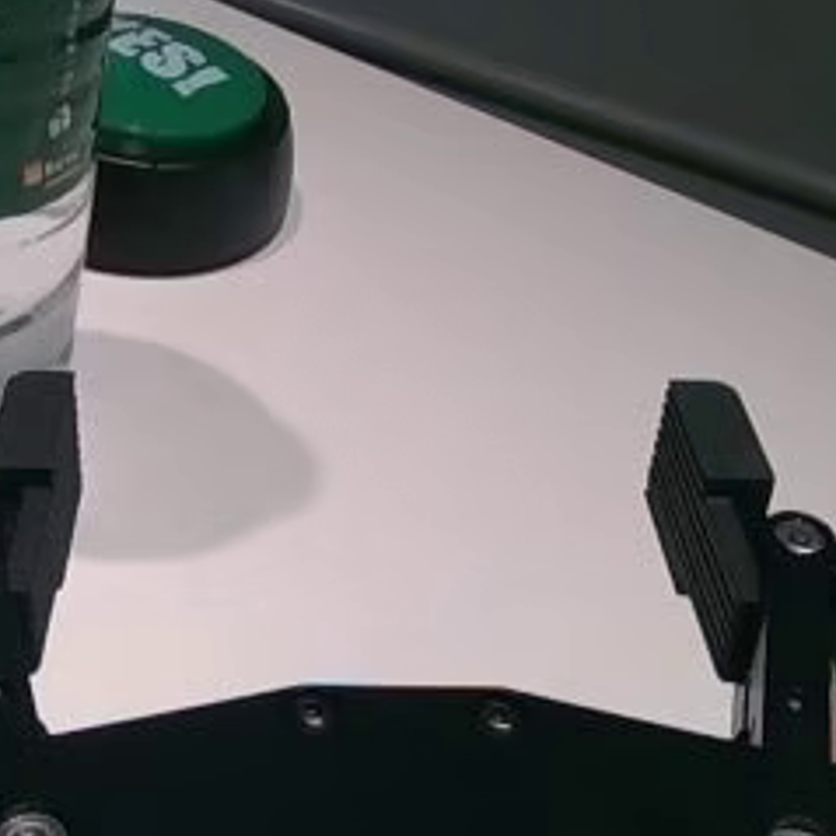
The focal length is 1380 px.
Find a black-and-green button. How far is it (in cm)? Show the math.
Position in the image: (194, 127)
Edge pixels: (185, 271), (204, 34)
Size in pixels = sqrt((204 - 185)**2 + (271 - 34)**2) = 238 px
Physical size ~ 6.3 cm
Distance = focal length * physical size / size in pixels = 1380 * 6.3 / 238 = 36.5 cm
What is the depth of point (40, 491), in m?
0.15
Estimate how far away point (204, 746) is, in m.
0.11
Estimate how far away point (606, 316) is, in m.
0.37
